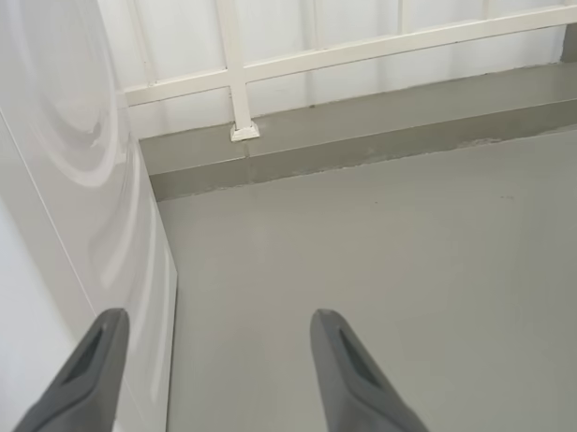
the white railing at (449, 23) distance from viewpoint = 109.6 cm
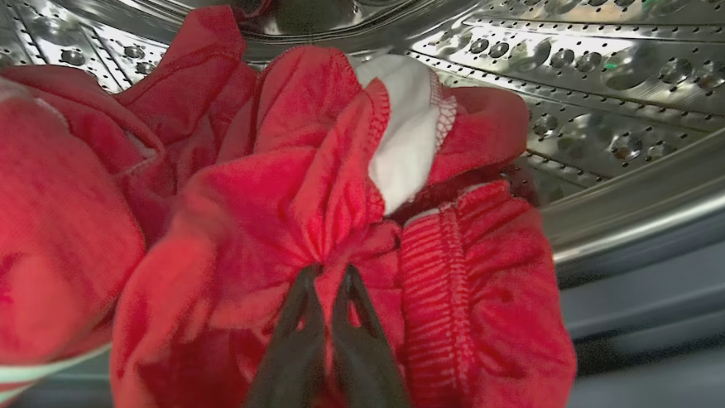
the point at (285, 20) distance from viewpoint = 31.7 cm
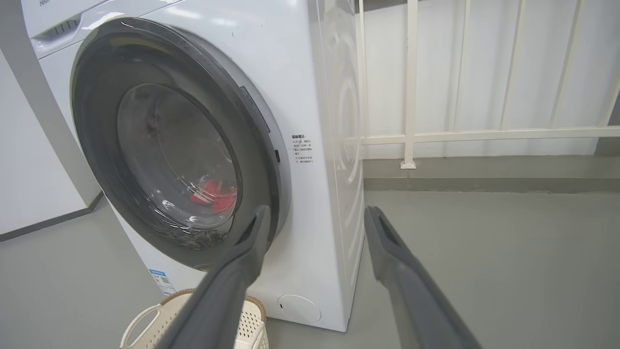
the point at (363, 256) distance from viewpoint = 75.3 cm
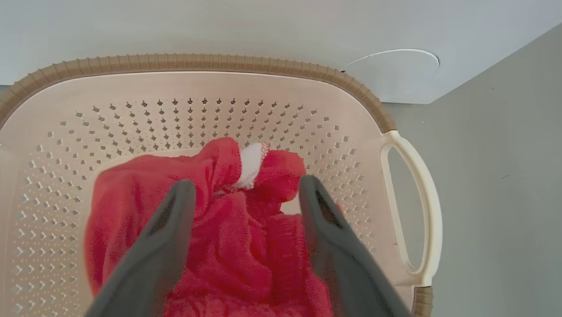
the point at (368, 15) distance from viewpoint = 24.1 cm
